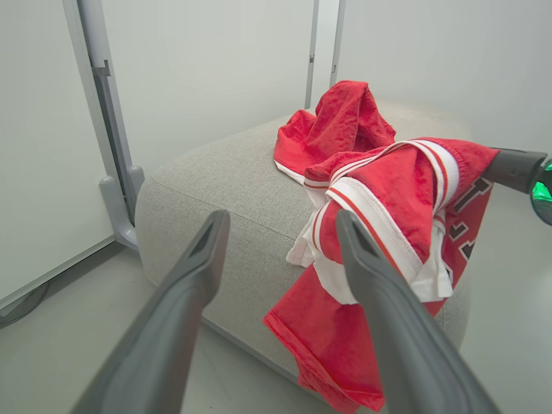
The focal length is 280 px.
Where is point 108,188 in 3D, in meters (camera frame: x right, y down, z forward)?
(-0.420, -0.046, 0.721)

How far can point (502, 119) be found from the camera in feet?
3.497

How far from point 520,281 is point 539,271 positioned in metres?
0.106

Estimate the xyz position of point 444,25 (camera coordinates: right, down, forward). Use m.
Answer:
(0.676, -0.731, 1.036)

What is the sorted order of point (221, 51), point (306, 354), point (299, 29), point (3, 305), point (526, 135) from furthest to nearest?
point (299, 29)
point (526, 135)
point (221, 51)
point (3, 305)
point (306, 354)

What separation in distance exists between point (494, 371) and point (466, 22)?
118.2 centimetres

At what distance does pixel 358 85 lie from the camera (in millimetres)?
384

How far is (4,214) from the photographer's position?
0.550m

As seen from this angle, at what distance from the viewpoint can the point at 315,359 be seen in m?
0.307

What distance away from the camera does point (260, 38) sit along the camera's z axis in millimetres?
1033

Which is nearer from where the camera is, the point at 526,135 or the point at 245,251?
the point at 245,251

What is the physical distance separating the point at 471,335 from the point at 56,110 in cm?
100.0

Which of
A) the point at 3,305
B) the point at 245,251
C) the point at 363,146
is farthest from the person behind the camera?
the point at 3,305

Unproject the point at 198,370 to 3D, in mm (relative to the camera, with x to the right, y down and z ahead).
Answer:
(-146, 309, 540)

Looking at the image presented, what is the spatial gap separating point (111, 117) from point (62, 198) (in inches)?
8.51

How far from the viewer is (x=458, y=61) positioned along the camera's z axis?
106.2 cm

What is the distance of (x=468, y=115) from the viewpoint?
1.123 metres

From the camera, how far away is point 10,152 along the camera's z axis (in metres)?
0.527

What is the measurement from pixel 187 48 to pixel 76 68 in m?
0.310

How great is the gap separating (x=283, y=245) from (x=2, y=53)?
1.923 ft

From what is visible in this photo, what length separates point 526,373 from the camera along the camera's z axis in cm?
52.0

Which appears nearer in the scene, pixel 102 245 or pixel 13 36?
pixel 13 36
